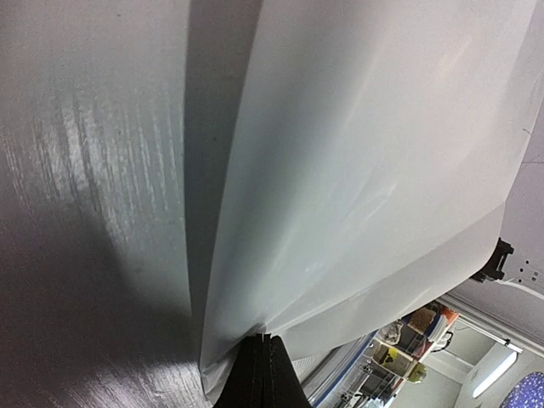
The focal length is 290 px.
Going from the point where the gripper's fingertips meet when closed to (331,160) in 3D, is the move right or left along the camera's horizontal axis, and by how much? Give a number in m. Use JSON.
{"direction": "right", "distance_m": 0.018}

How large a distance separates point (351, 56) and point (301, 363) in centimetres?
17.9

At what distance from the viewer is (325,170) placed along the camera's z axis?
7.9 centimetres

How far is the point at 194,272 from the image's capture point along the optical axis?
6.0cm

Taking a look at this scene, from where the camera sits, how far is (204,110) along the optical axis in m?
0.047

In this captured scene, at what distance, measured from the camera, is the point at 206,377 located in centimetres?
8.1

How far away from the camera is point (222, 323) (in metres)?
0.074

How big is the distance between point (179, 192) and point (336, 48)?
0.159 feet

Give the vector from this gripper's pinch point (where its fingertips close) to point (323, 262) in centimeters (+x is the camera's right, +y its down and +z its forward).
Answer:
(2.1, -2.9, 0.8)

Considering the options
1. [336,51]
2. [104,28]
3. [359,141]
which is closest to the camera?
[104,28]

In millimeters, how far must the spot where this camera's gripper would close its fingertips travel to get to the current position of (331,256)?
40

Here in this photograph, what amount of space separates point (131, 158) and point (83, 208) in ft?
0.035

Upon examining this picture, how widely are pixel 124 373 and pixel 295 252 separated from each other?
0.192ft

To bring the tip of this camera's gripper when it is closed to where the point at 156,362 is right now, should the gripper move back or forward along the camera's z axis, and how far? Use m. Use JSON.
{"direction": "back", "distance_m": 0.032}

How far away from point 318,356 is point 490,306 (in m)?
0.704

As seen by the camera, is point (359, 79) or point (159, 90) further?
point (359, 79)

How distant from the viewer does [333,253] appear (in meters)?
0.104

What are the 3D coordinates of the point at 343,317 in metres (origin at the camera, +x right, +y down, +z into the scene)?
(0.043, 0.064, 0.144)

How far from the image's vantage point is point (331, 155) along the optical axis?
0.078 meters

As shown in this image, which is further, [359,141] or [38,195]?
[359,141]

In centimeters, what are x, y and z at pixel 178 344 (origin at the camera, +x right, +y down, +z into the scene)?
(-2.2, 3.7, 6.5)

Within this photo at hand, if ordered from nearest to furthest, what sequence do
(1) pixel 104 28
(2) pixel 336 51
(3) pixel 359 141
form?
(1) pixel 104 28, (2) pixel 336 51, (3) pixel 359 141

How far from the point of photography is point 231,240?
64 mm

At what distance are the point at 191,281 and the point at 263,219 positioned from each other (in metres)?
0.023

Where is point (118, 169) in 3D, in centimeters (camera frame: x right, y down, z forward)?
(-2.2, -0.4, 4.0)

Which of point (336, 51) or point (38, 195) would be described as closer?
point (38, 195)

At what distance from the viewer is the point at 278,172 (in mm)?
66
